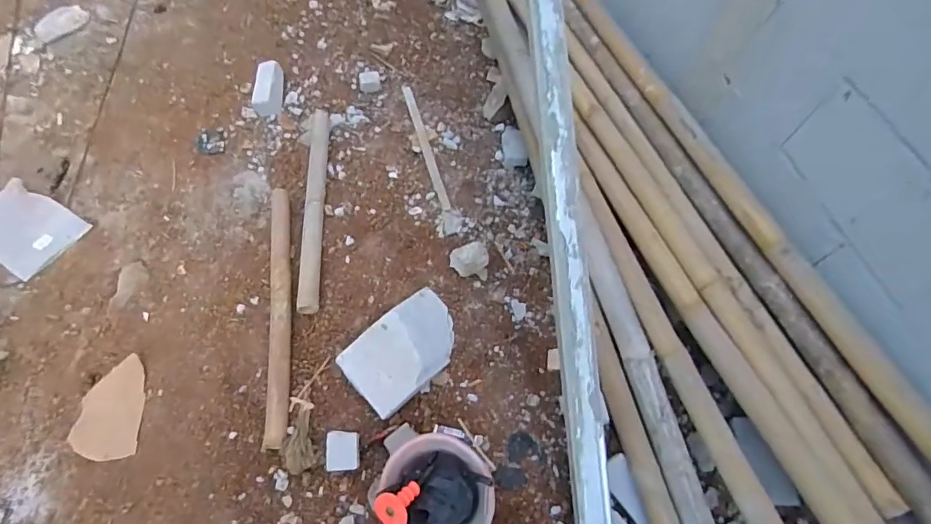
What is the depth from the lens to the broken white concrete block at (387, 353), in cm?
129.4
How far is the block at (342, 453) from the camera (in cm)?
120.8
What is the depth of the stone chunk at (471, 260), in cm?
142.2
